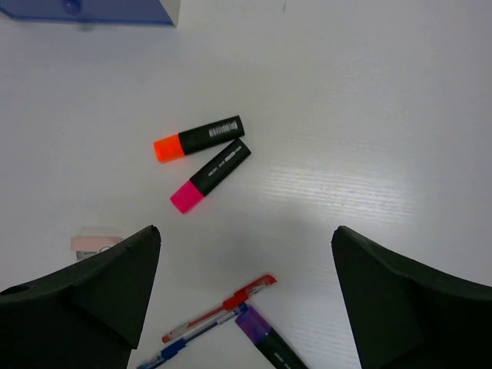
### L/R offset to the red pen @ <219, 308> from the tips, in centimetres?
Around 3.3 centimetres to the left.

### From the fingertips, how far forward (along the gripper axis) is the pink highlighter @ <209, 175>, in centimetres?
About 15.0 centimetres along the axis.

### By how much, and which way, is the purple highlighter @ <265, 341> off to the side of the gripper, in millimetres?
Close to 18 millimetres to the right.

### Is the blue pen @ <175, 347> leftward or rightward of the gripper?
My answer: left.

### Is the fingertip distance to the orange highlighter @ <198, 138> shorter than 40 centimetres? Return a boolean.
True

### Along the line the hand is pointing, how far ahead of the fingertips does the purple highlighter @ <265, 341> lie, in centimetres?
0.5 centimetres from the fingertips.

